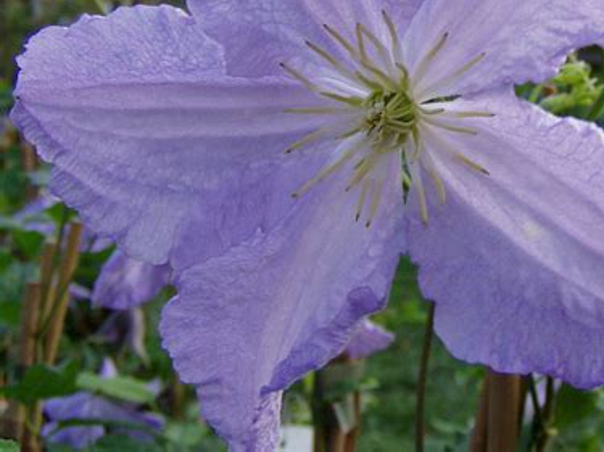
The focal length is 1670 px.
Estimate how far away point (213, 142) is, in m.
0.266
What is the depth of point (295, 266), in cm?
25.9
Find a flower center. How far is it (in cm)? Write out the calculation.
Location: (382, 115)
Endpoints: (324, 26), (442, 201)
Apparent size = √((442 − 324)² + (201 − 26)²) = 211 px
True size ≈ 3.4 cm
Depth = focal length × true size ÷ apparent size = 1670 × 3.4 ÷ 211 = 26.9 cm
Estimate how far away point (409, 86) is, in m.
0.268
